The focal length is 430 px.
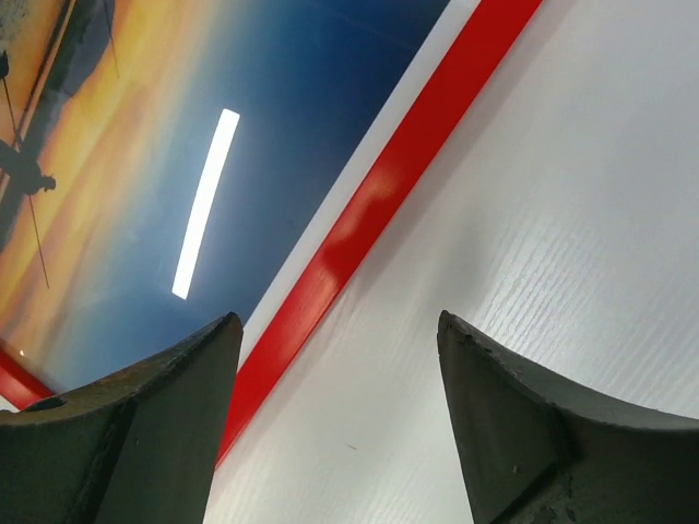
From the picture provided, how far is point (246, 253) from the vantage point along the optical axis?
22.8cm

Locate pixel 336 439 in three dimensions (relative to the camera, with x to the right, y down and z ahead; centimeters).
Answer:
(-0.7, 9.8, 24.1)

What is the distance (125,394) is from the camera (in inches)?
3.10

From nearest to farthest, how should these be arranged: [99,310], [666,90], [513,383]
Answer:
[513,383], [666,90], [99,310]

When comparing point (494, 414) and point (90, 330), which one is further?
point (90, 330)

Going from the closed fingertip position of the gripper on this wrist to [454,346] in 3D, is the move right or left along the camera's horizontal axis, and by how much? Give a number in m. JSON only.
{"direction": "right", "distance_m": 0.035}

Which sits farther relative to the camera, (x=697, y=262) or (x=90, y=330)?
(x=90, y=330)

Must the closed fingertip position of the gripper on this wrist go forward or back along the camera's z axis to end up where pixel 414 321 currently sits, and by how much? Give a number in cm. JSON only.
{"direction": "forward", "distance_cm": 6.8}

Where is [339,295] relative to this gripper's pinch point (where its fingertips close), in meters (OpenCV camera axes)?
(-0.002, -0.005, 0.073)

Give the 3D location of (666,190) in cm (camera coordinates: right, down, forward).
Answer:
(13.6, -3.2, 18.1)

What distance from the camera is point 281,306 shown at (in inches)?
8.92

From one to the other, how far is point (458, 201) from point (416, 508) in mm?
171

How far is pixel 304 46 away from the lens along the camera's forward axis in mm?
198

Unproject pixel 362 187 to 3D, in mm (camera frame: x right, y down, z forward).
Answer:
(6, -37, 204)

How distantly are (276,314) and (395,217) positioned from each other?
0.081 m

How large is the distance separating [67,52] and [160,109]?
0.194 ft

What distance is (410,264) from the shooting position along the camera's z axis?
8.32 inches

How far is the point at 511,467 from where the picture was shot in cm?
8.4

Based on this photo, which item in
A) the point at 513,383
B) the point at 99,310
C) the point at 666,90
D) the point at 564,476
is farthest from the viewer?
the point at 99,310

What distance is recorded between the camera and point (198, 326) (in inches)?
9.51

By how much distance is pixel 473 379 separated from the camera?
10.8 centimetres

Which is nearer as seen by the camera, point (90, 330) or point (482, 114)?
point (482, 114)

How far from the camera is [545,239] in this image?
0.195m

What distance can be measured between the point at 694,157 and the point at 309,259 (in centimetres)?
17.6

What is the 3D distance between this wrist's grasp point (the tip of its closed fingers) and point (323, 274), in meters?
0.071

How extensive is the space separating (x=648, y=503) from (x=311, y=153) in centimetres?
18.6

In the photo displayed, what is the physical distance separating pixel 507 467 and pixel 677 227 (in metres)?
0.158
